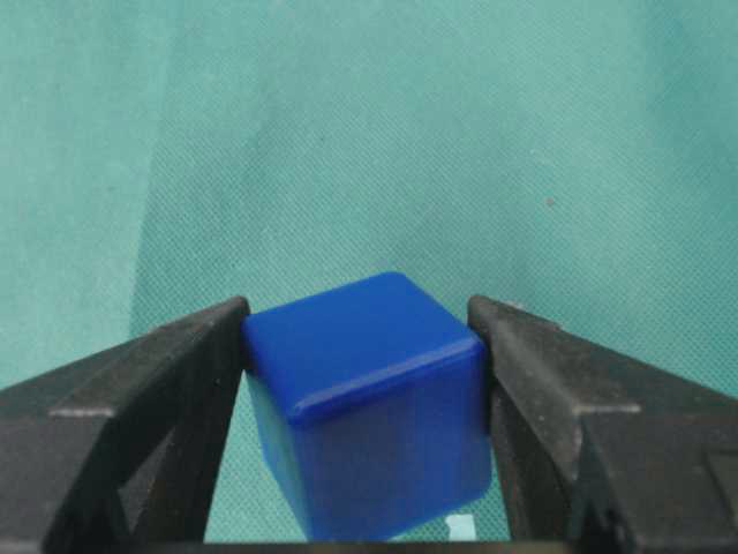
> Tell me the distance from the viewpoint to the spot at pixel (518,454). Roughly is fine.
128 mm
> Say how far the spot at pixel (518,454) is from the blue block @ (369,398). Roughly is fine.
31 mm
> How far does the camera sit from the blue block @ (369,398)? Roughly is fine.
115 mm
